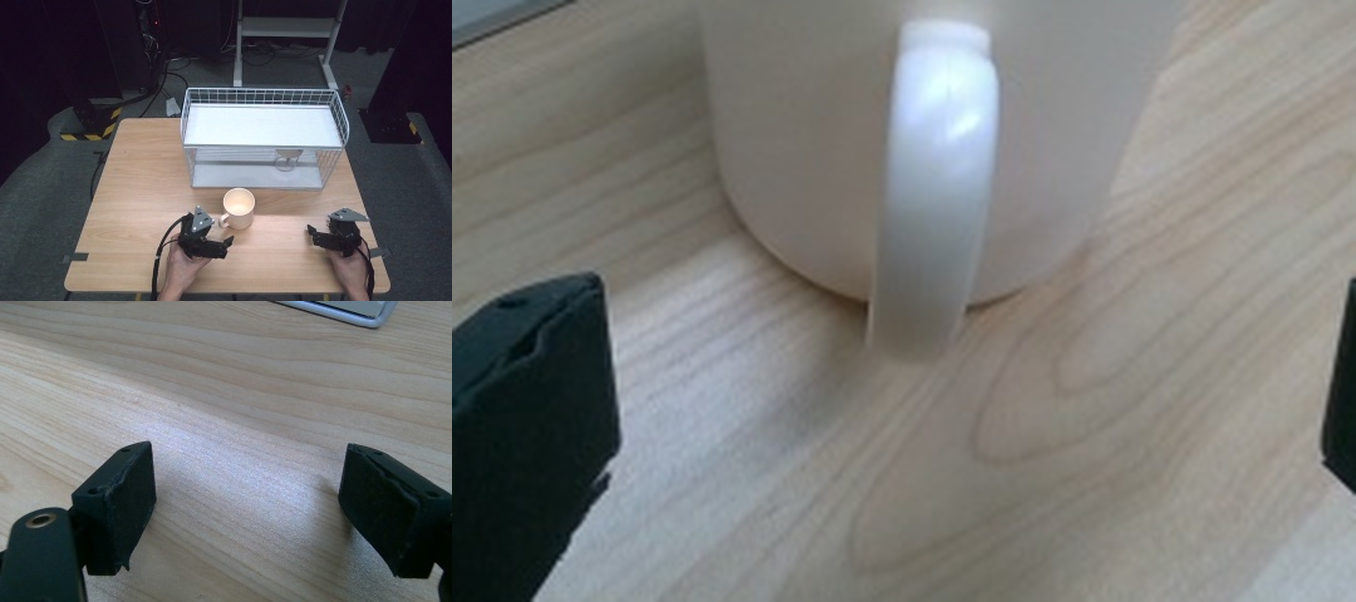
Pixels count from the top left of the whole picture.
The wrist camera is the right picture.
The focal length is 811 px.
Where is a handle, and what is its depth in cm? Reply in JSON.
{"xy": [930, 184], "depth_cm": 8.8}
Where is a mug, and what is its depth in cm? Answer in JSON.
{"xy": [956, 24], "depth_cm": 10.0}
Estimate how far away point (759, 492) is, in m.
0.142
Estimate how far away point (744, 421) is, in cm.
14.9
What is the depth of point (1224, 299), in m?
0.172
